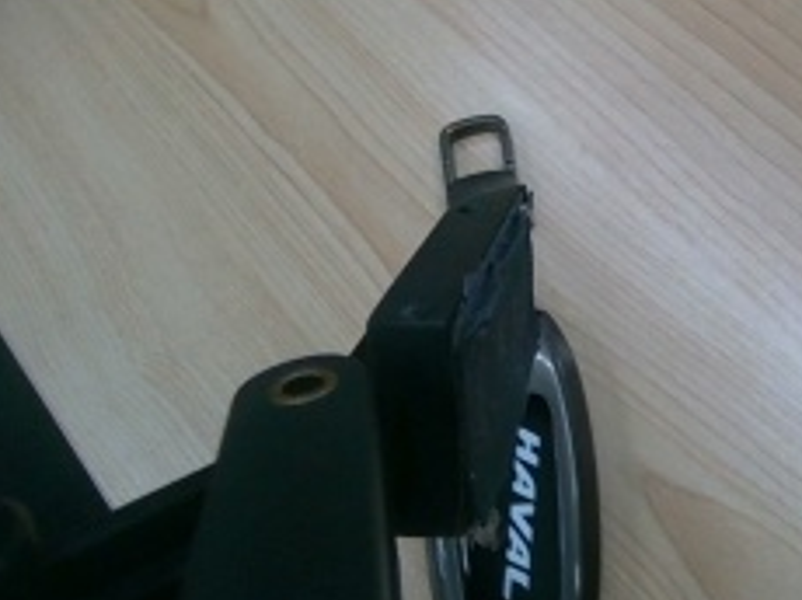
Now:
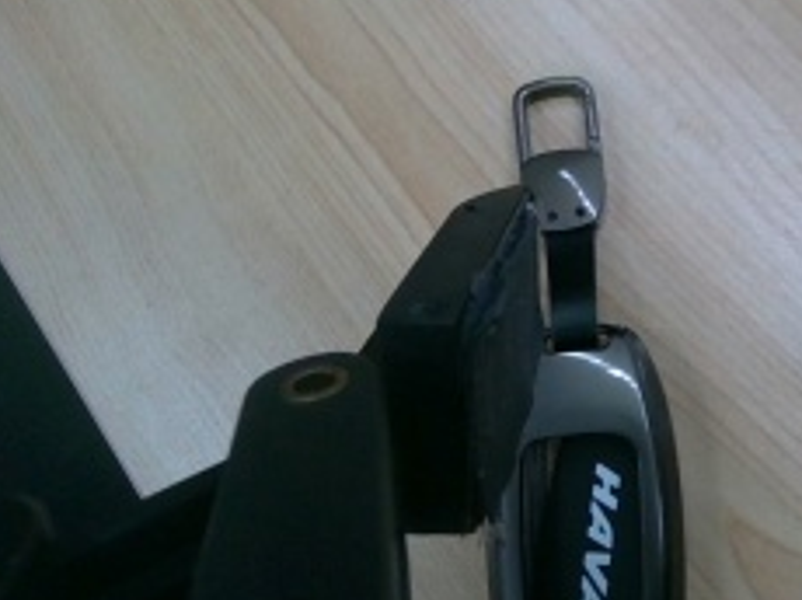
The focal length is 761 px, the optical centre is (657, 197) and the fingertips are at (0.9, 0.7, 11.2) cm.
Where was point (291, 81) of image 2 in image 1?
[248, 139]
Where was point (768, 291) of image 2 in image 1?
[666, 276]
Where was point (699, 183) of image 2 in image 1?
[601, 193]
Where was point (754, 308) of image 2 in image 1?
[654, 292]
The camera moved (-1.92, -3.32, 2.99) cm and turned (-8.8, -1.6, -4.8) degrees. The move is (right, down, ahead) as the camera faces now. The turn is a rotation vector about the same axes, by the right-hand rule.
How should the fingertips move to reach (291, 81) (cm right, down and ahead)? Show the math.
In image 1: (248, 139)
Lens distortion: small
Without the rotation = (248, 139) rotated by (8.8, 1.6, 4.8) degrees = (276, -13)
Parallax in y = -13 - 81 = -94 px
Pixels from centre = -13 - 197 = -210 px
Depth = (focal length * move down - pixels from centre * move ahead) / parallax = (761 * (-3.32) - (-210) * 2.99) / (-94) = (-2526.52 - (-627.9)) / (-94) = -1898.62 / (-94) = 20.2 cm
Right of the camera = (x - centre x) * depth / focal length = (291 - 657) * 20.2 / 761 = -9.7 cm
Down from the camera = (y - centre y) * depth / focal length = (81 - 197) * 20.2 / 761 = -3.1 cm
Offset = (right, down, depth) - fingertips = (-9.7, -3.1, 20.2) - (0.9, 0.7, 11.2) = (-10.6, -3.8, 9.0) cm
If I closed now, would that point be between the fingertips? no
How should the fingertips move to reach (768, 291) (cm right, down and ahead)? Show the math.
In image 1: (666, 276)
Lens distortion: small
Without the rotation = (666, 276) rotated by (8.8, 1.6, 4.8) degrees = (685, 160)
Parallax in y = 160 - 291 = -131 px
Pixels from centre = 160 - 197 = -37 px
Depth = (focal length * move down - pixels from centre * move ahead) / parallax = (761 * (-3.32) - (-37) * 2.99) / (-131) = (-2526.52 - (-110.63)) / (-131) = -2415.89 / (-131) = 18.4 cm
Right of the camera = (x - centre x) * depth / focal length = (768 - 657) * 18.4 / 761 = 2.7 cm
Down from the camera = (y - centre y) * depth / focal length = (291 - 197) * 18.4 / 761 = 2.3 cm
Offset = (right, down, depth) - fingertips = (2.7, 2.3, 18.4) - (0.9, 0.7, 11.2) = (1.8, 1.6, 7.2) cm
If I closed now, would that point be between the fingertips? no
